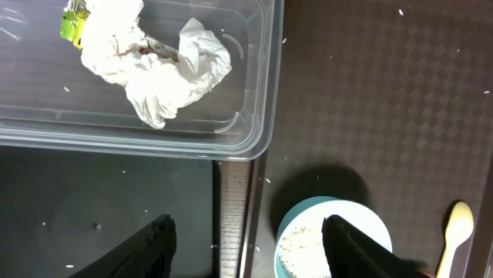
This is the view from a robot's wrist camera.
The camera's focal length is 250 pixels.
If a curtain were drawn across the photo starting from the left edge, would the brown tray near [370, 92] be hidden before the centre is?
no
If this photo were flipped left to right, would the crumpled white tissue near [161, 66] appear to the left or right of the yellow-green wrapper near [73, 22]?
left
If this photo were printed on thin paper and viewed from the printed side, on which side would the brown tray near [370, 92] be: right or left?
right
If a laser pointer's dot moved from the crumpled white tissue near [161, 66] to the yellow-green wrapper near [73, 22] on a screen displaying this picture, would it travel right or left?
left
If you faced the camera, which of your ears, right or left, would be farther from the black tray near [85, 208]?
left
